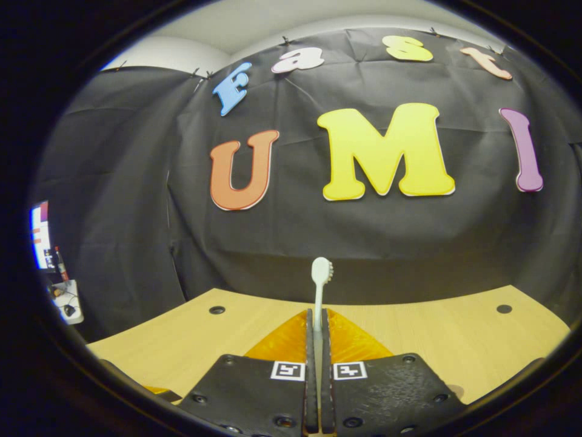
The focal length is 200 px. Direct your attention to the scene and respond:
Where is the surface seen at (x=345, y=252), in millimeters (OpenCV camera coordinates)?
(145, 103, 498)

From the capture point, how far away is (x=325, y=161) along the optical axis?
52.8cm

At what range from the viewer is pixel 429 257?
1.316ft

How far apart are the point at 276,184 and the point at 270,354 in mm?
552

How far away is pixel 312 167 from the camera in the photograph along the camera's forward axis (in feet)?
1.791

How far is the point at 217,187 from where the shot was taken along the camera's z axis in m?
0.678

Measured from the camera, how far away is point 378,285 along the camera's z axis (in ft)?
1.548

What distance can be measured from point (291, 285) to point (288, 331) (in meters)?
0.497

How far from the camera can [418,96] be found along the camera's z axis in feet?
1.247

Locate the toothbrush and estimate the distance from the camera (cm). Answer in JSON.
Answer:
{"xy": [319, 284], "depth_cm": 15.6}

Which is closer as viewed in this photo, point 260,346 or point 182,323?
point 260,346

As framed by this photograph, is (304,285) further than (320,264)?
Yes

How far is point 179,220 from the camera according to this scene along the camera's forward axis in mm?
753

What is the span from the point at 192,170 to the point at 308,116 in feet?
1.707

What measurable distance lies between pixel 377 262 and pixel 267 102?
0.740 metres

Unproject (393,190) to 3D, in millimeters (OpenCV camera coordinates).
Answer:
(260, -83, 442)

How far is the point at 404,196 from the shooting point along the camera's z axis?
0.429 m

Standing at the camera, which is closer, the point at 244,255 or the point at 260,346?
the point at 260,346
